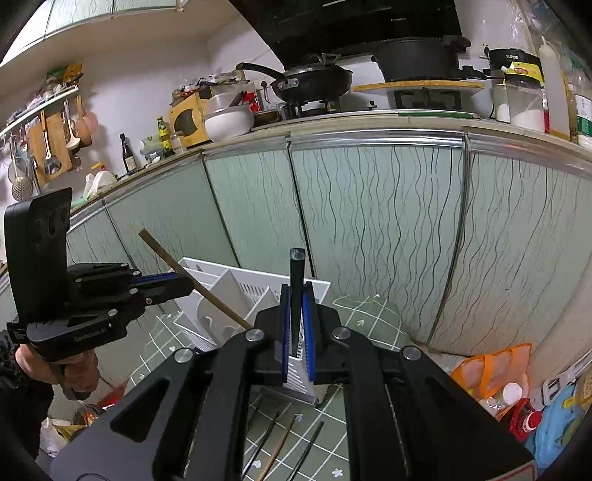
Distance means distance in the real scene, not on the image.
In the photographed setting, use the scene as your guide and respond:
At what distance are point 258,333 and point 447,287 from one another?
59.0 cm

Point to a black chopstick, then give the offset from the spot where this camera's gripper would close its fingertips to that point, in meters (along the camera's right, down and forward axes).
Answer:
[297, 274], offset (0.001, -0.019, -0.027)

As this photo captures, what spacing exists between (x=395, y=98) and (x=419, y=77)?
6.13 inches

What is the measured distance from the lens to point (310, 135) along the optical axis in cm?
53.6

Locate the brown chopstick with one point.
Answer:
(167, 259)

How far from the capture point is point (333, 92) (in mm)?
701

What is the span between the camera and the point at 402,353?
6.5 centimetres

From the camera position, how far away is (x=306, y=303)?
0.328ft

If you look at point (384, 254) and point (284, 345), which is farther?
point (384, 254)

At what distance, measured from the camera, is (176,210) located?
808 millimetres

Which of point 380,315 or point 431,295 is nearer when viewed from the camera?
point 380,315

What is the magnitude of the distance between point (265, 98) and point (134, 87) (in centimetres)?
85.2

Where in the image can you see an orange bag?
[496,370]

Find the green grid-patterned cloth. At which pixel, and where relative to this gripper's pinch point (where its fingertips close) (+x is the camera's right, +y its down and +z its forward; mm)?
[370,318], offset (140, 115, 254)

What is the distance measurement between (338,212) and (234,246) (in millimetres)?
606

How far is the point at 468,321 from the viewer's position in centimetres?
47.1

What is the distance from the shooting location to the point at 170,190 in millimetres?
774

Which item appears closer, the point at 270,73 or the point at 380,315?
the point at 380,315

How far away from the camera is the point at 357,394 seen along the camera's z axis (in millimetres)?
51

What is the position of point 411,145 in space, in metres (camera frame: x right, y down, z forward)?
(0.244, -0.188, 0.397)

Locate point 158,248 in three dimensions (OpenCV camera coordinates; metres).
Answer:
(-0.103, 0.009, 0.151)
